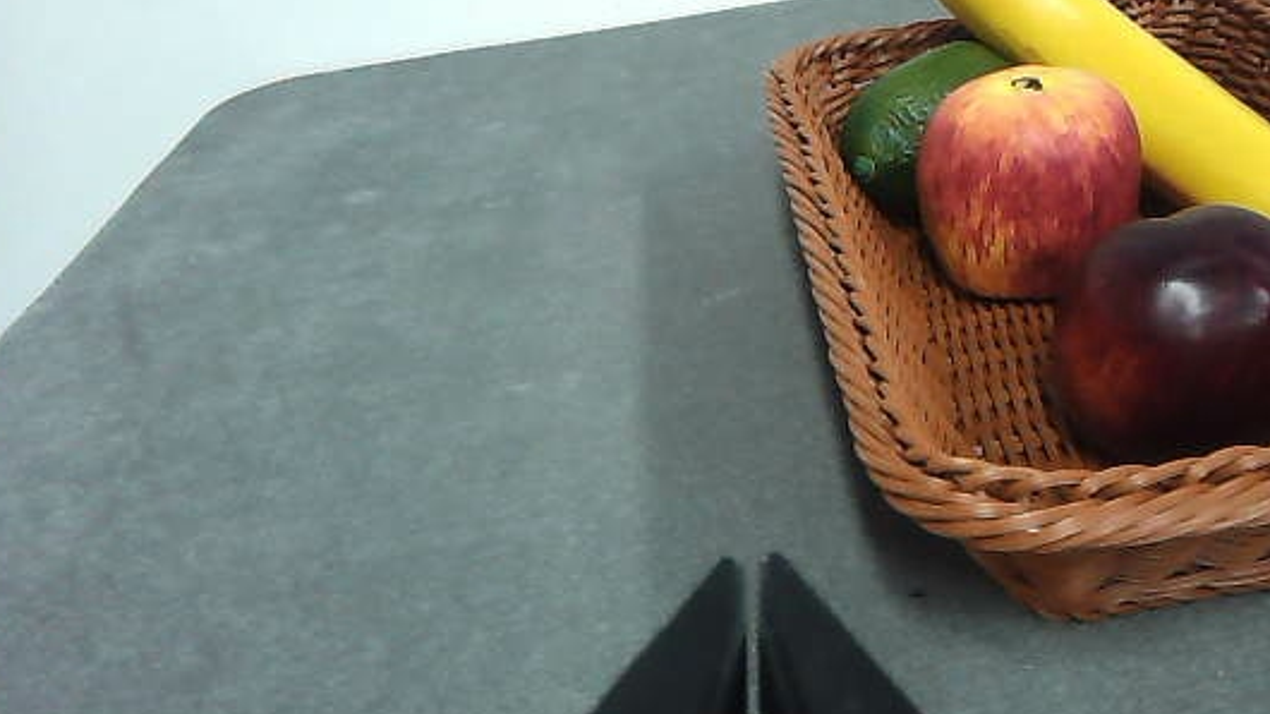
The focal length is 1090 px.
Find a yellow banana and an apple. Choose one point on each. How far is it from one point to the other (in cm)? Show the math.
Yellow banana: pixel (1211, 152), depth ≈ 34.9 cm
Apple: pixel (1031, 147), depth ≈ 31.8 cm
Gap across the image ≈ 6.5 cm
Depth gap = 34.9 − 31.8 = 3.1 cm
Straight-line distance = √(gap across the image² + depth gap²) = √(6.5² + 3.1²) = 7.2 cm
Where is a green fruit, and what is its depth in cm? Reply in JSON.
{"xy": [892, 109], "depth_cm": 38.3}
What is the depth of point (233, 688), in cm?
27.7
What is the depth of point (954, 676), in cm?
25.1
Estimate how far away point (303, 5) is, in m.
0.679
